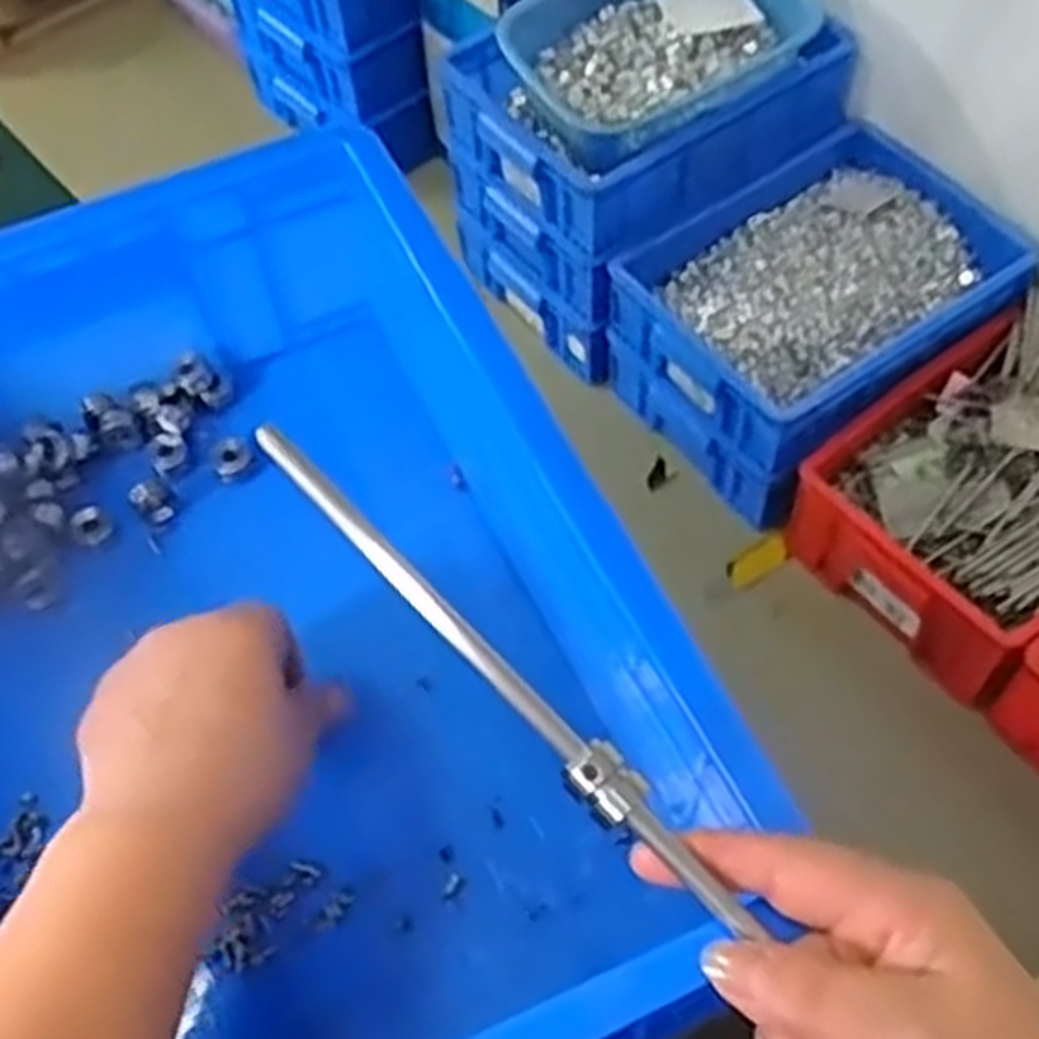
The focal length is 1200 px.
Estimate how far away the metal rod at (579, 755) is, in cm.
36.0
